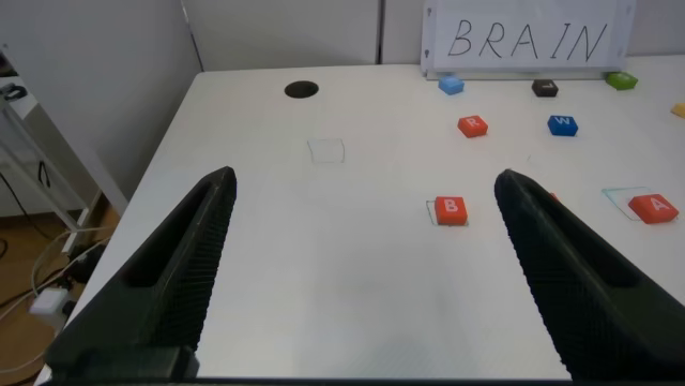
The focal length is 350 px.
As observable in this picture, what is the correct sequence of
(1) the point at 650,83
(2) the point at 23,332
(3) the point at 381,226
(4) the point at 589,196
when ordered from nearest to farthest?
1. (3) the point at 381,226
2. (4) the point at 589,196
3. (1) the point at 650,83
4. (2) the point at 23,332

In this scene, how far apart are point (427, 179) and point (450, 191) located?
31 millimetres

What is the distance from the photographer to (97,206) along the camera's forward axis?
4.322ft

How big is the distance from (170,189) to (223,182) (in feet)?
1.202

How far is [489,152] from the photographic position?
0.470 m

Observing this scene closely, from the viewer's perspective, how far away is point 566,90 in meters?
0.576

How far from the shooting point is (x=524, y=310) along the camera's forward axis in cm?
31.2

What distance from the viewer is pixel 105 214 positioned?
1.318 meters

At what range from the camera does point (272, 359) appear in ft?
0.941

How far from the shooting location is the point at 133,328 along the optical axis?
2.63 inches

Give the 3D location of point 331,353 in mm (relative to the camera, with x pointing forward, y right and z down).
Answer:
(290, -4, 136)

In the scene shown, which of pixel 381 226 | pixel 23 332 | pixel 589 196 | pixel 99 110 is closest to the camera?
pixel 381 226

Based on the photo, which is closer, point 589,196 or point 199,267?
point 199,267

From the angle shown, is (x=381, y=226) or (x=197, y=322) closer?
(x=197, y=322)

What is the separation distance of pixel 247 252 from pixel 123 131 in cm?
31.3

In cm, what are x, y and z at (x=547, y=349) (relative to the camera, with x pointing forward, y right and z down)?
(28.7, 17.8, 13.2)

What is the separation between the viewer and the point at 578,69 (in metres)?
0.591

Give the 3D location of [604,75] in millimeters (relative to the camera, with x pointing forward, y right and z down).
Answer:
(591, 464, -201)

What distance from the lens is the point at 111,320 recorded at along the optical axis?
68 millimetres

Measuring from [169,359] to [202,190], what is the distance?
0.055 meters

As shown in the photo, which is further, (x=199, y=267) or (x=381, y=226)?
(x=381, y=226)

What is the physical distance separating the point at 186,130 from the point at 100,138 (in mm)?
113

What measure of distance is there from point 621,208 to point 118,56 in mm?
685
